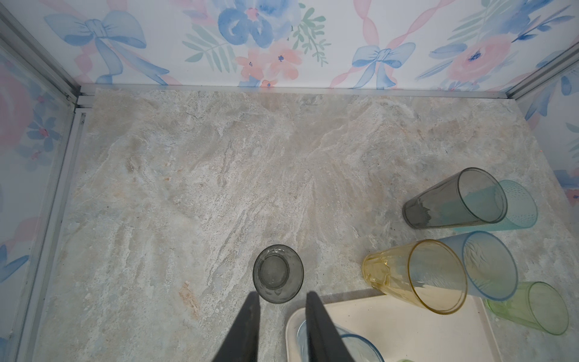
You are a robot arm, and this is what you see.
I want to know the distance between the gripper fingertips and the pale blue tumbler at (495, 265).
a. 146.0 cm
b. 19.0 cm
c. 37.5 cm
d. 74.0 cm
c.
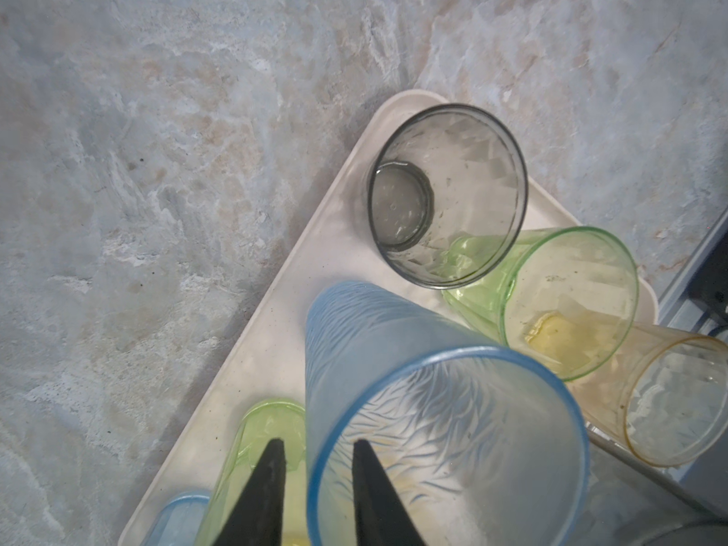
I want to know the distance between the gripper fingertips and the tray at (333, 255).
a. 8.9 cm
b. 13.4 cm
b.
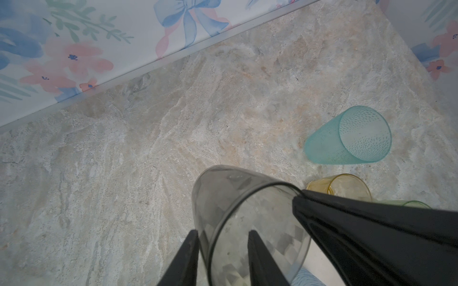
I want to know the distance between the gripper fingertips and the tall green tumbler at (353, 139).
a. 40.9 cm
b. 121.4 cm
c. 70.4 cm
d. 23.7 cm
d.
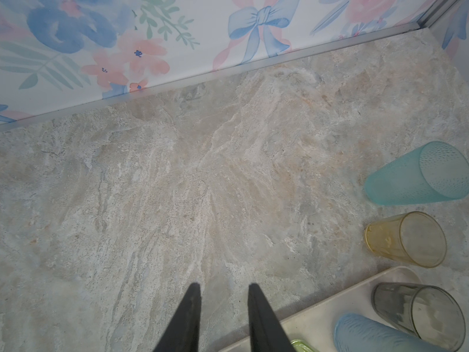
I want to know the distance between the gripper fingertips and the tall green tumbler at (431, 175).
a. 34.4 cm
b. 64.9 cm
a.
